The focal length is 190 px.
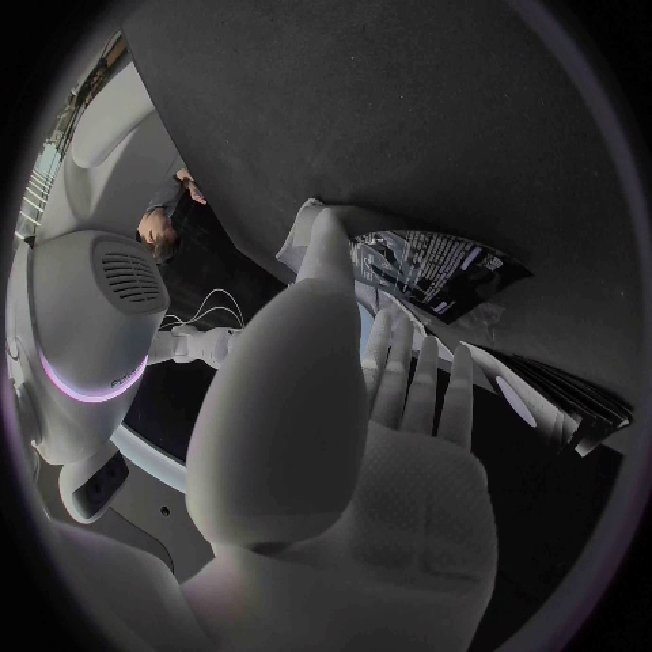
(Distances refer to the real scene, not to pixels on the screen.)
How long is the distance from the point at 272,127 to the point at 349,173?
5.9cm

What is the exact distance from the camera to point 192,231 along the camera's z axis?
109.4 centimetres

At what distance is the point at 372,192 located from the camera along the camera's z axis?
0.105 metres

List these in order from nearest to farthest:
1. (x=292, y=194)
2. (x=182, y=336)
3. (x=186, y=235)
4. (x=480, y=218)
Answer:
(x=480, y=218)
(x=292, y=194)
(x=182, y=336)
(x=186, y=235)

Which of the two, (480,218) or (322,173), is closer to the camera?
(480,218)

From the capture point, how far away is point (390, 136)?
0.066m

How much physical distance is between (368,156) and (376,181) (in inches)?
0.58

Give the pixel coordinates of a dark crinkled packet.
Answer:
(436, 265)

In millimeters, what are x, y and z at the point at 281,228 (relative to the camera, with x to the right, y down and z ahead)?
(-66, -114, 246)

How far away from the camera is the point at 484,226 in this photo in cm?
7.1

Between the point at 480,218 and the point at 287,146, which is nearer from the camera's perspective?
the point at 480,218

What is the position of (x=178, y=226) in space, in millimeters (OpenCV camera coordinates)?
(-1121, -612, 1038)

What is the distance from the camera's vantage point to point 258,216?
24.7 centimetres

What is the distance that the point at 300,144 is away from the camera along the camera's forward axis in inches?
3.85

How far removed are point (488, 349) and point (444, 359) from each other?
0.471ft

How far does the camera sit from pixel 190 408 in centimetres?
114.3

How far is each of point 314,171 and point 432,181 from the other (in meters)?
0.082

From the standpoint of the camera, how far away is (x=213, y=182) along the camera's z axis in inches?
8.29
